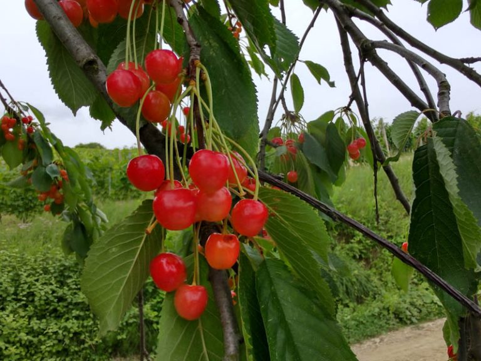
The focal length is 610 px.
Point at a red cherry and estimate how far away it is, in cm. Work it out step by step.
Location: (209, 170)
Edge pixels: (201, 149), (217, 189)
Span in pixels = √((217 − 201)² + (189 − 149)²) = 43 px
Real span ≈ 2.1 cm
Depth = focal length × real span ÷ span in pixels = 610 × 2.1 ÷ 43 = 29.8 cm
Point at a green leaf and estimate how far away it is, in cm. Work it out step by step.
Location: (437, 229)
Edge pixels: (418, 148), (457, 316)
Span in pixels = √((457 − 418)² + (316 − 148)²) = 172 px
Real span ≈ 10.5 cm
Depth = focal length × real span ÷ span in pixels = 610 × 10.5 ÷ 172 = 37.2 cm
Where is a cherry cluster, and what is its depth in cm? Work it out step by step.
Location: (194, 210)
Edge pixels: (194, 318), (199, 150)
Span in pixels = √((199 − 194)² + (318 − 150)²) = 168 px
Real span ≈ 8.7 cm
Depth = focal length × real span ÷ span in pixels = 610 × 8.7 ÷ 168 = 31.6 cm
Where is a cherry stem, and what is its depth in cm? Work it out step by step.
Location: (208, 97)
Edge pixels: (201, 62), (211, 140)
Span in pixels = √((211 − 201)² + (140 − 62)²) = 79 px
Real span ≈ 4.1 cm
Depth = focal length × real span ÷ span in pixels = 610 × 4.1 ÷ 79 = 31.7 cm
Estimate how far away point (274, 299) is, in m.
0.326
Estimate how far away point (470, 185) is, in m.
0.376
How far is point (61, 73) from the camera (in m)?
0.454
